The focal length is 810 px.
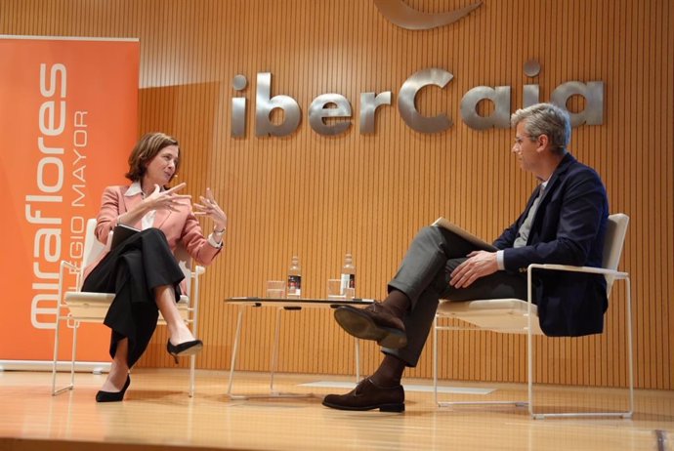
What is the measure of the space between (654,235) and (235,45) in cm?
340

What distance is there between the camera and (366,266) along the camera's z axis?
5.91 meters

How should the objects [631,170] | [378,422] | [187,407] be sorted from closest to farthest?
[378,422]
[187,407]
[631,170]

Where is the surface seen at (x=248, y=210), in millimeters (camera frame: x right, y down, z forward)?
(-675, -116, 6145)

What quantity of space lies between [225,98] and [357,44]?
1.10m

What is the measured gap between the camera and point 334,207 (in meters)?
6.02

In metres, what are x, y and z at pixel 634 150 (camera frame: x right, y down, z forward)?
(2.02, -0.51, 5.47)

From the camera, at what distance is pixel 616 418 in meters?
3.43

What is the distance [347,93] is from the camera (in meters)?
6.06

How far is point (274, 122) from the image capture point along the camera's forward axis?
6.18m

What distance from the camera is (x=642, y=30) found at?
5.54 m

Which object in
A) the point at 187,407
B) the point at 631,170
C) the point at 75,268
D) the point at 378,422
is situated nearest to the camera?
the point at 378,422

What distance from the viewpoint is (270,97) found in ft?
20.2

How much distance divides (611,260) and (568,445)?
4.36 feet

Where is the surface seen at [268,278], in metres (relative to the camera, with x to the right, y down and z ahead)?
(-0.52, 0.40, 6.05)

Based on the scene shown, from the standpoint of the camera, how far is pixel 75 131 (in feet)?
19.2

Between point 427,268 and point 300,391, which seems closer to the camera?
point 427,268

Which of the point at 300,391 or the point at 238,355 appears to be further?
the point at 238,355

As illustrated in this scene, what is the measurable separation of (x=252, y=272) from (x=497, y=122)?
212 cm

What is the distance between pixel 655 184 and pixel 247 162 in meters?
2.94

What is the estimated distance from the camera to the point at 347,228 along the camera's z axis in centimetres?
598

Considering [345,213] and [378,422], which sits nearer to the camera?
[378,422]

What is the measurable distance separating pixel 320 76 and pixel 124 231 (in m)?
2.94
